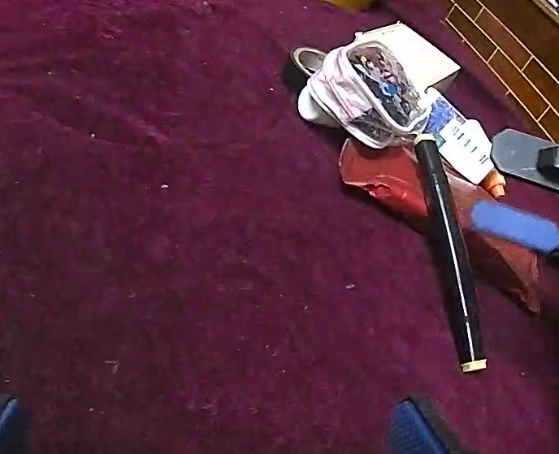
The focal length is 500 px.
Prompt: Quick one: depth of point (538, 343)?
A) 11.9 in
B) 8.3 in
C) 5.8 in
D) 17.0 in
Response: A)

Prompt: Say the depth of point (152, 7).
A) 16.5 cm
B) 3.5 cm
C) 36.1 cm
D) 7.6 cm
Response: C)

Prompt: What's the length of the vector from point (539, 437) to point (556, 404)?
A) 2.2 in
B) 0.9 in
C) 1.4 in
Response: C)

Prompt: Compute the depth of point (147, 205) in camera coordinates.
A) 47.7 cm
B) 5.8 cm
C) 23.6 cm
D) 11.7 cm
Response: C)

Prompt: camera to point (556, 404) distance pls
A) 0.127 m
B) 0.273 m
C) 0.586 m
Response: B)

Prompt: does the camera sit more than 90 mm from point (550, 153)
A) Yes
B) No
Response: A)

